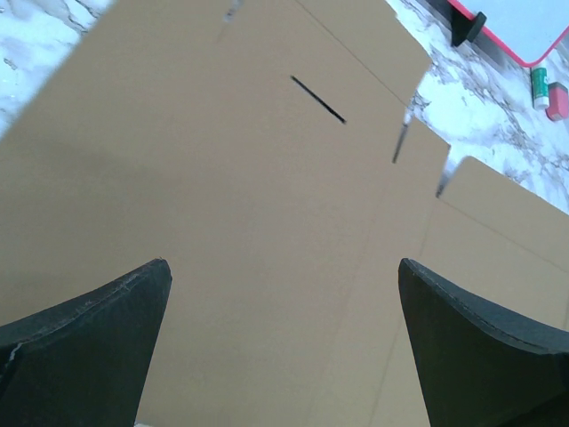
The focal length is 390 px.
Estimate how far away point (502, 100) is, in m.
0.520
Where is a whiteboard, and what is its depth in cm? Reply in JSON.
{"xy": [526, 26], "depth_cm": 46.6}
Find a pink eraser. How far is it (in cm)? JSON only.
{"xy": [557, 111], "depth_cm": 59.1}
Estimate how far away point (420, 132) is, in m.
0.393
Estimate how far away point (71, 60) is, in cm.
21.4
